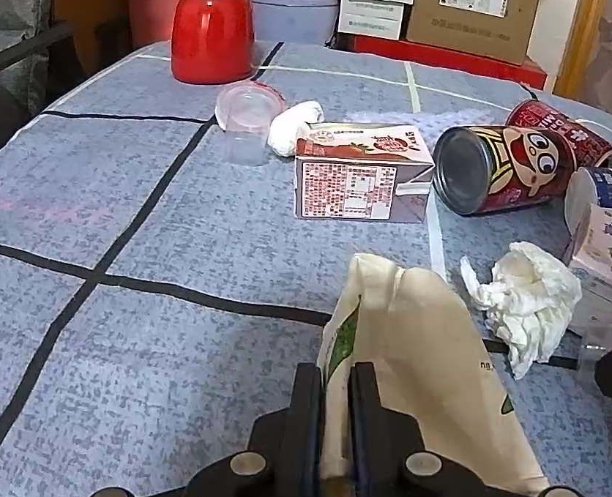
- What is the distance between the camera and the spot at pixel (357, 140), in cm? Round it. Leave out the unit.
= 24
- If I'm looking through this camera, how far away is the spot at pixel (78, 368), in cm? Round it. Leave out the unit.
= 15
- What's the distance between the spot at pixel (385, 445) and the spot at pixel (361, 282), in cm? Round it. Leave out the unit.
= 6
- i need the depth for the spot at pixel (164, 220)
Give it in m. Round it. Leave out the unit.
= 0.23
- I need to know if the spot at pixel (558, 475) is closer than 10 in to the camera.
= yes
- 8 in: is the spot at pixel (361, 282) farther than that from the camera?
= no
